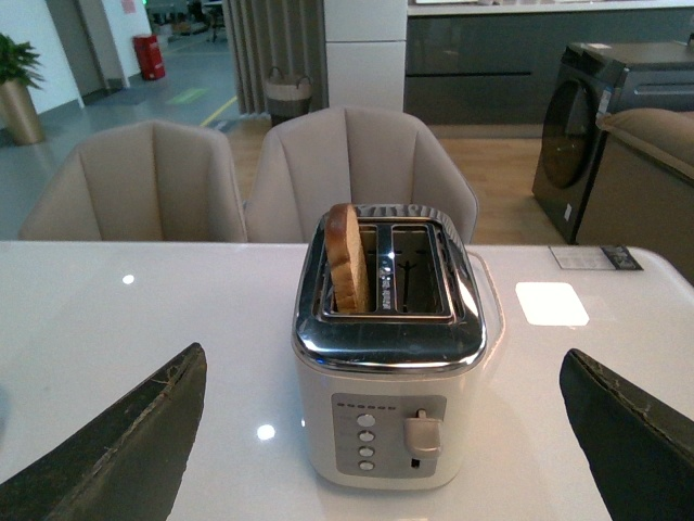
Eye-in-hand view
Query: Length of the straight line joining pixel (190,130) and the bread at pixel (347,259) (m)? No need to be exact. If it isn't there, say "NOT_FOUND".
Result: 0.69 m
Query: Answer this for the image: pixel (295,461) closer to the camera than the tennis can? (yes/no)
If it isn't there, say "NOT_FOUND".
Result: NOT_FOUND
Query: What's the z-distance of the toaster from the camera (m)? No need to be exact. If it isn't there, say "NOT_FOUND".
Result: 0.30 m
